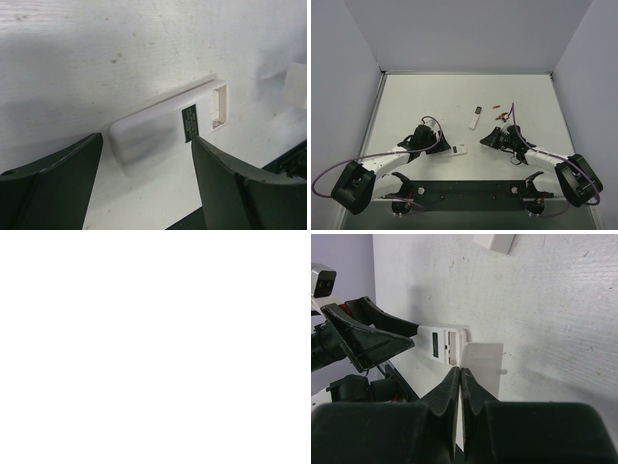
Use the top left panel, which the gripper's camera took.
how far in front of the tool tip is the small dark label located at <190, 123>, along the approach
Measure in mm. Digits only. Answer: 28
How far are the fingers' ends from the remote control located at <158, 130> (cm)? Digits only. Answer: 1.8
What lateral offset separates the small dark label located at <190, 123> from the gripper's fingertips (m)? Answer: right by 0.041
